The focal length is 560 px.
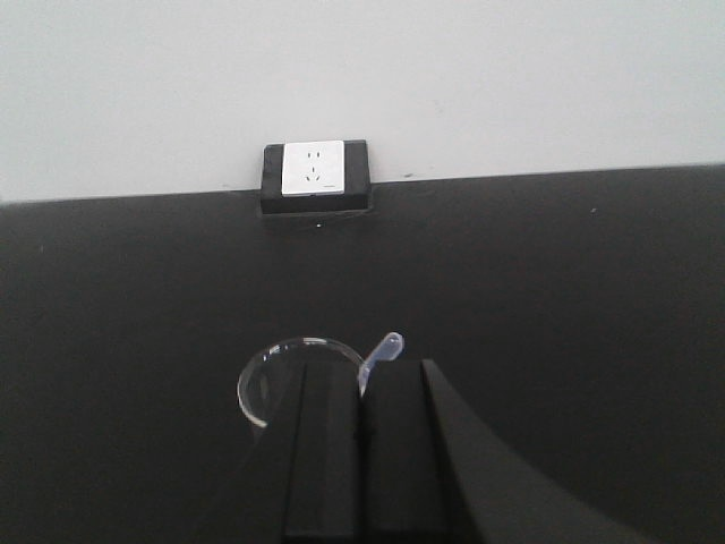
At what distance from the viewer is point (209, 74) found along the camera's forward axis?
750 millimetres

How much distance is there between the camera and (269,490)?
0.256 feet

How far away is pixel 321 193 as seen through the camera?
0.739 metres

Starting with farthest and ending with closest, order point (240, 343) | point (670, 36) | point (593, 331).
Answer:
point (670, 36)
point (240, 343)
point (593, 331)

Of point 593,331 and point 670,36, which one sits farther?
point 670,36

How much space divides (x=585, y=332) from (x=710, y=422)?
0.390 ft

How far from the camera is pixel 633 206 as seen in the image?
0.686 meters

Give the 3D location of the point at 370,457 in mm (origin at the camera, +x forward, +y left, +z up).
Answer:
(90, -1, -32)

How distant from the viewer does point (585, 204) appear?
70.3 centimetres

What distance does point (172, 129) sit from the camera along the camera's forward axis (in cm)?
79.2

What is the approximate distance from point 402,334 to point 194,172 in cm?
46.5

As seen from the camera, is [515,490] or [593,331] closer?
[515,490]

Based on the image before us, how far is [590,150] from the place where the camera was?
0.777m

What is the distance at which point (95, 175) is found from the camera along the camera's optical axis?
2.729ft

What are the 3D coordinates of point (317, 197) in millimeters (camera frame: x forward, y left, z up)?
(740, 59, 76)

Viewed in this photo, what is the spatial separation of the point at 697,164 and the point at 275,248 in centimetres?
58.5

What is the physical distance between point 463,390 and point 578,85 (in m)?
0.482

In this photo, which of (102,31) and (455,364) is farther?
(102,31)

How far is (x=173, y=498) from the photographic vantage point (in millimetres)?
385

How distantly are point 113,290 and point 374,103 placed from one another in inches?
15.93

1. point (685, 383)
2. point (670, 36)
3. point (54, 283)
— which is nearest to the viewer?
point (685, 383)

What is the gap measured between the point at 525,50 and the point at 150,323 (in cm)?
55.5

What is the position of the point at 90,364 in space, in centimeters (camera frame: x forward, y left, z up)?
(52.0, 25.1, -10.1)
